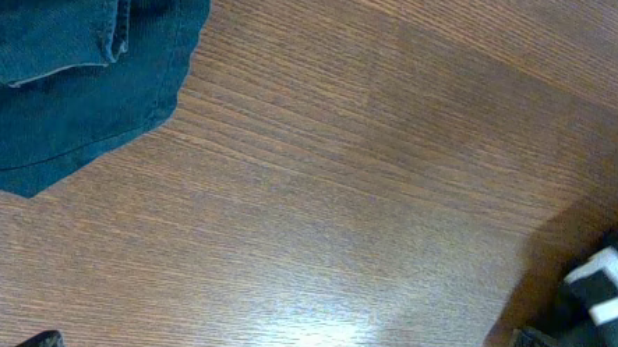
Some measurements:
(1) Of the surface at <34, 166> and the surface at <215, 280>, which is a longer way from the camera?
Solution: The surface at <215, 280>.
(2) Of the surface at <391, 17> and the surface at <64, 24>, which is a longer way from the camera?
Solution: The surface at <391, 17>.
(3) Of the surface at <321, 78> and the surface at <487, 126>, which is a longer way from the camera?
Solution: The surface at <487, 126>.
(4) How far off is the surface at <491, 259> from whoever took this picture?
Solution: 33.1 centimeters.
